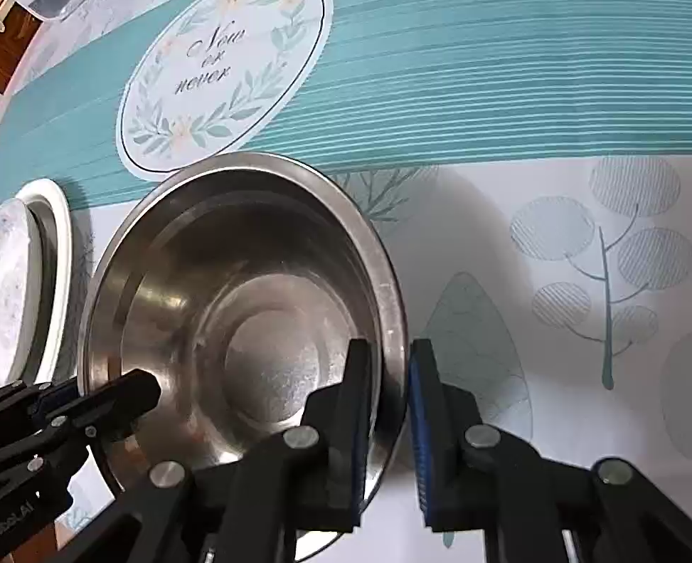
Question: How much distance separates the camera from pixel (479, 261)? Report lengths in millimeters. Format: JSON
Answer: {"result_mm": 178}

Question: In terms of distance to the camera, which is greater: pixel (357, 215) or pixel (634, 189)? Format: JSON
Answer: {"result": "pixel (634, 189)"}

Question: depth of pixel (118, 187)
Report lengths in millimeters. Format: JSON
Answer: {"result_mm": 291}

